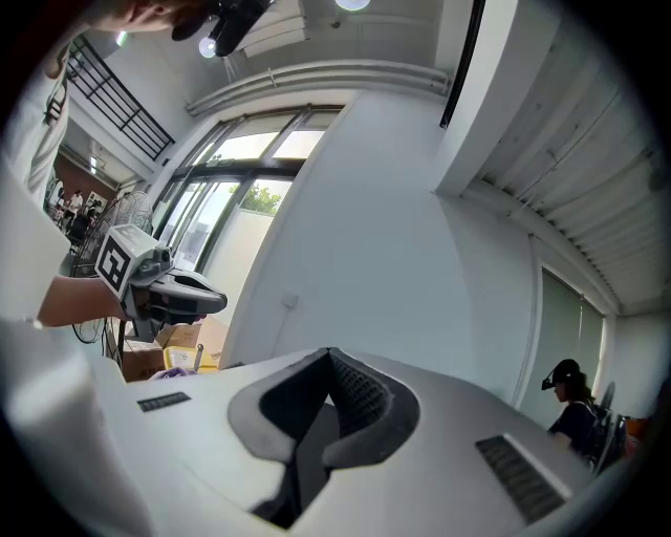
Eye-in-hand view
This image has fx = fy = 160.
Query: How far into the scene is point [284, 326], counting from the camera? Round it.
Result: Around 97 cm.
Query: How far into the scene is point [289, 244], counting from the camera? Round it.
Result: Around 110 cm.
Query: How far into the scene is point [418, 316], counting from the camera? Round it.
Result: Around 88 cm.
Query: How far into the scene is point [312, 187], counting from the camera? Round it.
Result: Around 120 cm.
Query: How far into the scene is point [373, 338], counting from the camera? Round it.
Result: Around 89 cm.
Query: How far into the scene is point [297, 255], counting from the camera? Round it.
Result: Around 107 cm.
